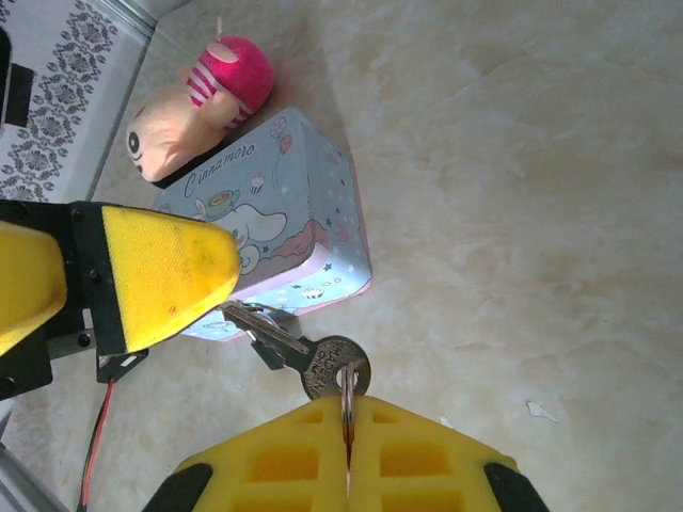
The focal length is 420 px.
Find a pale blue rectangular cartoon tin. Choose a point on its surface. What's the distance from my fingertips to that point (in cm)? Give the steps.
Where the fingertips would meet: at (344, 419), depth ≈ 9.3 cm
Pale blue rectangular cartoon tin: at (281, 189), depth ≈ 28.1 cm
Forward = object depth - fingertip depth = 28.1 - 9.3 = 18.8 cm
Right of the fingertips ≈ -4.1 cm
Down from the fingertips ≈ -8.3 cm
Distance = sqrt(forward^2 + right^2 + down^2) = sqrt(18.8^2 + (-4.1)^2 + (-8.3)^2) = 21.0 cm
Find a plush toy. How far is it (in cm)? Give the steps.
Position in the image: (181, 120)
Opposite edges: (133, 161), (262, 52)
Apparent size = sqrt((262 - 133)^2 + (161 - 52)^2) = 169 px
Physical size ≈ 16.7 cm
Depth = focal length * physical size / apparent size = 420 * 16.7 / 169 = 41.5 cm
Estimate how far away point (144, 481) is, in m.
0.38
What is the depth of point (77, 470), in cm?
44.8
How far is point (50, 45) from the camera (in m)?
0.65
